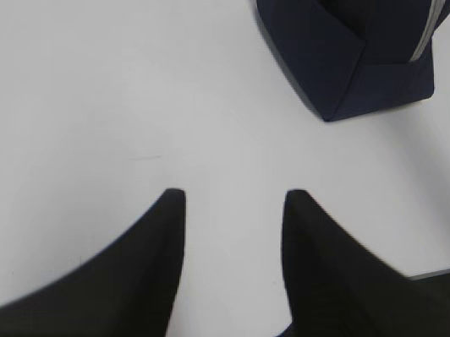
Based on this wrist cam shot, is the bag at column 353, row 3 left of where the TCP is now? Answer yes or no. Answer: no
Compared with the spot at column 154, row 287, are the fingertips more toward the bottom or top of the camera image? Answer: top
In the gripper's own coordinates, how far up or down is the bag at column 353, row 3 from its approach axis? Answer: up by 1.4 inches
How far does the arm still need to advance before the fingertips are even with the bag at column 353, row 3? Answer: 11.8 inches
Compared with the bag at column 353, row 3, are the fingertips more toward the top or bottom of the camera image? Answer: bottom
